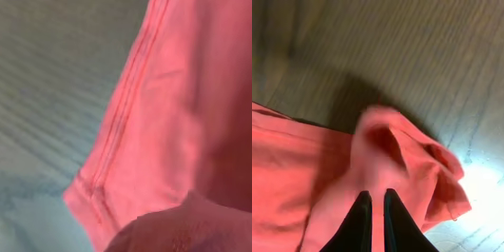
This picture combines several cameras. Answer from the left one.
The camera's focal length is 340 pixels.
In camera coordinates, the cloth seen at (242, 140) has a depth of 179 mm.
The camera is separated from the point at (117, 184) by 198 mm.
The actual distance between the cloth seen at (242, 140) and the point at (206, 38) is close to 57 mm.
